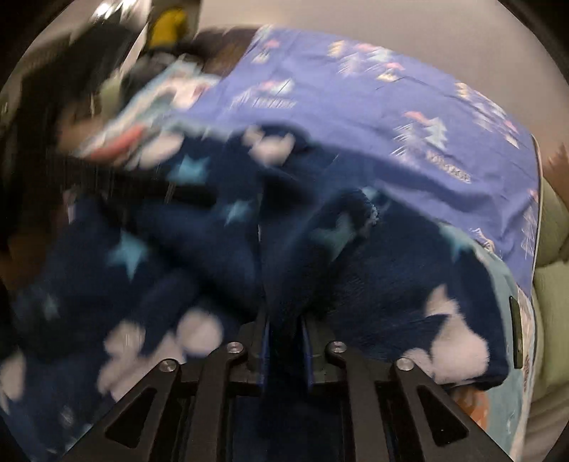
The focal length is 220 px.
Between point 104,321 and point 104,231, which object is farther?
point 104,231

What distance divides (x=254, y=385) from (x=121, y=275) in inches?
4.90

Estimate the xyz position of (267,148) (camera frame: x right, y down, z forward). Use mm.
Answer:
(-22, -119, 240)

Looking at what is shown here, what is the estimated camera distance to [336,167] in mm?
255

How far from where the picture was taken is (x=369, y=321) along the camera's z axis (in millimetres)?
115

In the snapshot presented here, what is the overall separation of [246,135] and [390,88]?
0.697 m

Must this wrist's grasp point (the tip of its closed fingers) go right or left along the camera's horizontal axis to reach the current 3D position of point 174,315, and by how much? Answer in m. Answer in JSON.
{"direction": "left", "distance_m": 0.065}

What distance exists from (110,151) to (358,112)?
671 mm

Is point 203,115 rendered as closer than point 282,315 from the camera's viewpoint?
No

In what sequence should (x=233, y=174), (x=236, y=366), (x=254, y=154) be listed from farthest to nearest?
(x=254, y=154) → (x=233, y=174) → (x=236, y=366)

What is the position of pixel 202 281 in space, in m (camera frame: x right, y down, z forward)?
(-0.051, 0.020, 0.126)

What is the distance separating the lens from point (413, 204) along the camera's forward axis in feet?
1.468

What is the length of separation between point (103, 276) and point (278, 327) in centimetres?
13.3

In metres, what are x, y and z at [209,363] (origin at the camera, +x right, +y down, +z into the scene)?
(-0.026, 0.039, 0.064)

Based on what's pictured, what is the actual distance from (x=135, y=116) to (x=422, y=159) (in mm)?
1064

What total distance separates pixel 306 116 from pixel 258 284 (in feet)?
1.940

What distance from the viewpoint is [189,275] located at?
0.418 ft

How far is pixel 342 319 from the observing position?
0.376 feet

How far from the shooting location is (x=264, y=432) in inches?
3.23

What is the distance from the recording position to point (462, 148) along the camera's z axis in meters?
0.495

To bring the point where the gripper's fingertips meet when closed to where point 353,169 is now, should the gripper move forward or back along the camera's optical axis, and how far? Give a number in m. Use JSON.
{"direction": "forward", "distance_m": 0.119}

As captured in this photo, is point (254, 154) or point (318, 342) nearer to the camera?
point (318, 342)

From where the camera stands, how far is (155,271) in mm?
128

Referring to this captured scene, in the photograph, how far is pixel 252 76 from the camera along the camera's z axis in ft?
2.376

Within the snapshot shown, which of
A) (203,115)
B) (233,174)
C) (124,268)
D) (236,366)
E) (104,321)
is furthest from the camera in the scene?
(203,115)

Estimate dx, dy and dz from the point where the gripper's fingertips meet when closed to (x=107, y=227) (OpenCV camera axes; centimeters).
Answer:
(-15.7, -5.5, 1.4)

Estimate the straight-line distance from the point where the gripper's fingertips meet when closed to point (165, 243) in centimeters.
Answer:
9.3
